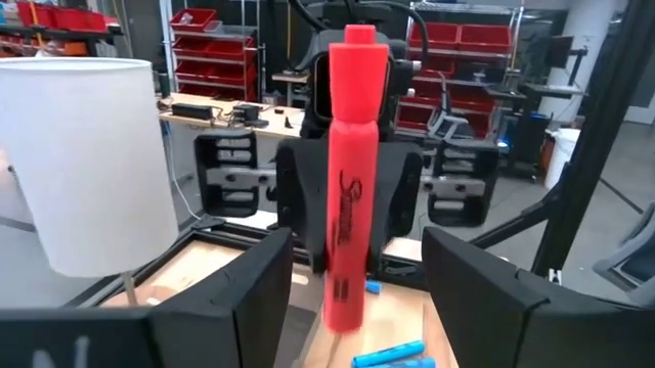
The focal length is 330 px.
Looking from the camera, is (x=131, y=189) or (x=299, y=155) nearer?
(x=299, y=155)

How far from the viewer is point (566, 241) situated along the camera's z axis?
549mm

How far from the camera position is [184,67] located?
4662 mm

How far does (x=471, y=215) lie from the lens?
0.218 metres

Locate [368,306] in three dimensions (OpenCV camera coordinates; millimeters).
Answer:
(73, 223, 619)

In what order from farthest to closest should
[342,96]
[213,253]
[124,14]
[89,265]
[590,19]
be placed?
[124,14] → [590,19] → [213,253] → [89,265] → [342,96]

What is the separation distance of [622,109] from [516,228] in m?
0.230

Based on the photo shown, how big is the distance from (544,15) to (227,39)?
3916 millimetres

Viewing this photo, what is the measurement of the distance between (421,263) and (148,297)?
0.518 meters

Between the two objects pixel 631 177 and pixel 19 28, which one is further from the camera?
pixel 631 177

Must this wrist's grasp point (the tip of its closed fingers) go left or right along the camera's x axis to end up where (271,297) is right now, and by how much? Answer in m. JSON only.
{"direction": "left", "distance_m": 0.024}

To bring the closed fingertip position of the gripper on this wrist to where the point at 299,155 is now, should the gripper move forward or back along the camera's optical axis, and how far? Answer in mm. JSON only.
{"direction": "forward", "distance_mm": 71}

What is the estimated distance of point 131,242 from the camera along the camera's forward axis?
1.356 feet

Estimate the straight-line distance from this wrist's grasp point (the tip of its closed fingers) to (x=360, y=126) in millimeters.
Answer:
39

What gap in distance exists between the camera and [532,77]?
147.90 inches

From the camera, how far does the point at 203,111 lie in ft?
6.997

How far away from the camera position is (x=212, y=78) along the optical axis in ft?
15.133

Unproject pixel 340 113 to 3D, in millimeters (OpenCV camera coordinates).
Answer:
(3, -24, 108)

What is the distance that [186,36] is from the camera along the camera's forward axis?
4.522 meters

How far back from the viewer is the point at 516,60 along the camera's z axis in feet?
12.504

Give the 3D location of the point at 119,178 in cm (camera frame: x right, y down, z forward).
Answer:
(-24.8, -1.0, 38.7)

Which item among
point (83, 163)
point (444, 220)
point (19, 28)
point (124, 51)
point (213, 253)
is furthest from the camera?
point (124, 51)

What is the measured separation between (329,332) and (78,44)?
280.8cm

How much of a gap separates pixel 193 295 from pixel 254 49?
491.1cm

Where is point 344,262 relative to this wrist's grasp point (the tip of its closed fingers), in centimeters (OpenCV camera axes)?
(-0.5, 1.0, 1.7)

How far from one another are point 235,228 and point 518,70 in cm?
412.6
